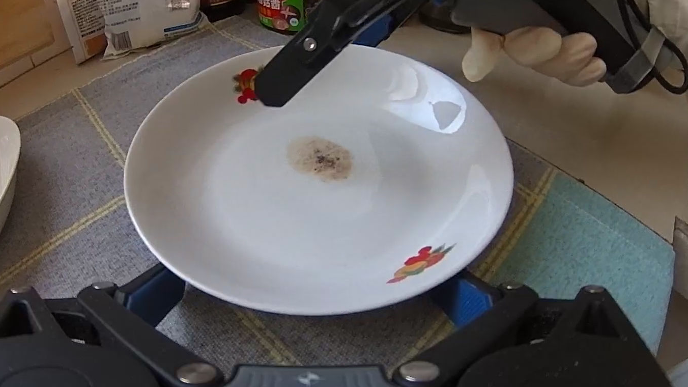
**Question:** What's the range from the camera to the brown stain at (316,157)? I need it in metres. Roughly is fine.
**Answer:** about 0.20m

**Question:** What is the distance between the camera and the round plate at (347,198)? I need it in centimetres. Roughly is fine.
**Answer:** about 18cm

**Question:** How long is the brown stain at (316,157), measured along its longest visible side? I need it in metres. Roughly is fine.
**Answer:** about 0.04m

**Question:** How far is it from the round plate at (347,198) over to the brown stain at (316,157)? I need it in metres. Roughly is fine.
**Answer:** about 0.03m

